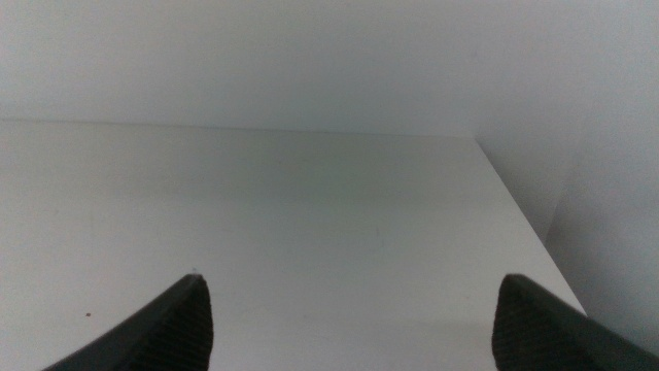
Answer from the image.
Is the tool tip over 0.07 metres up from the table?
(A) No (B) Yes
(B) Yes
